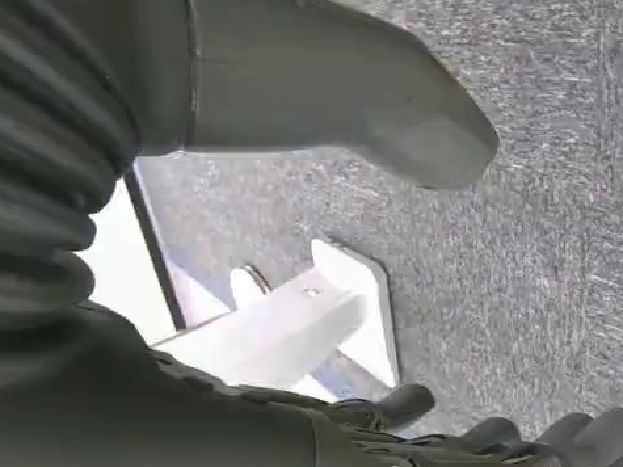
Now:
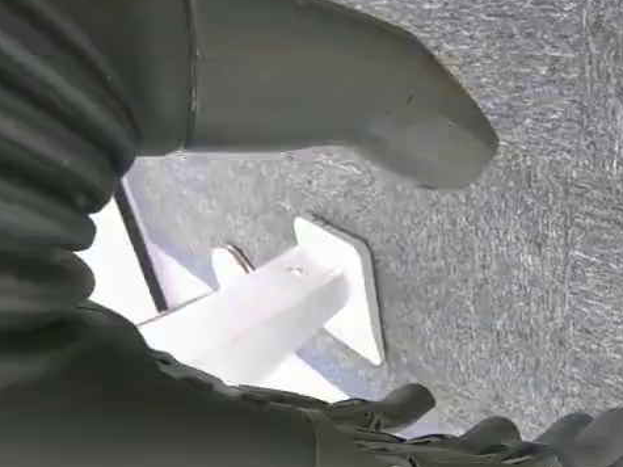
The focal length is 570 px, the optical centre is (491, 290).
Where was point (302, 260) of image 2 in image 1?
[318, 281]
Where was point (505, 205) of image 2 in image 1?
[522, 228]
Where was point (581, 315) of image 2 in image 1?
[598, 340]
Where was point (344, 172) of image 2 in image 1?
[362, 195]
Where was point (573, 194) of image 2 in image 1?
[591, 218]
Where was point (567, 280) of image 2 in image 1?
[584, 304]
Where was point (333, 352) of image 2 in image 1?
[348, 373]
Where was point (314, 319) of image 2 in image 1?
[328, 340]
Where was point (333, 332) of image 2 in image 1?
[348, 354]
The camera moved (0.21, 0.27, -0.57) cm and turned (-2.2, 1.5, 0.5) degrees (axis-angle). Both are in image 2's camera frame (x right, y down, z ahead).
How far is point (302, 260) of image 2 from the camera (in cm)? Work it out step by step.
In image 1: (318, 281)
Lens distortion: small
Without the rotation = (318, 281) rotated by (2.2, -1.5, -0.5) degrees = (301, 261)
Disparity in x = 301 - 302 = -1 px, too small to triangulate
Estimated depth ≈ 146.4 cm
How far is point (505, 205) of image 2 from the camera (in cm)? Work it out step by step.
In image 1: (522, 228)
Lens distortion: small
Without the rotation = (522, 228) rotated by (2.2, -1.5, -0.5) degrees = (507, 206)
Disparity in x = 507 - 505 = 2 px, too small to triangulate
Estimated depth ≈ 99.6 cm
